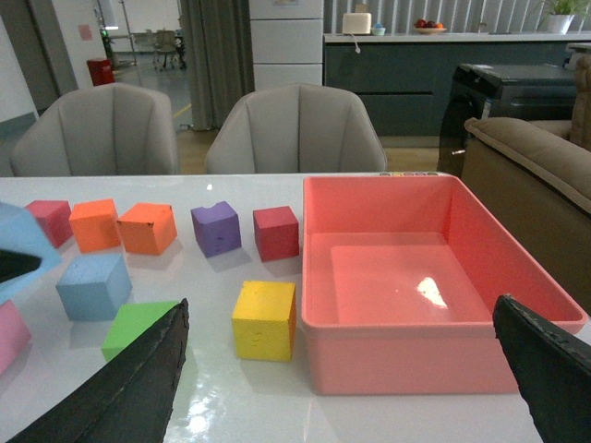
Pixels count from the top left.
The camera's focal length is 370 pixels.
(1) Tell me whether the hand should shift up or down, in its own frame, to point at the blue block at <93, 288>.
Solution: Move down.
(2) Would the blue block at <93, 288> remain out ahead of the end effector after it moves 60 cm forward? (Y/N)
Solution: N
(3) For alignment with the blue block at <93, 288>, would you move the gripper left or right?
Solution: Left, judging by the image.
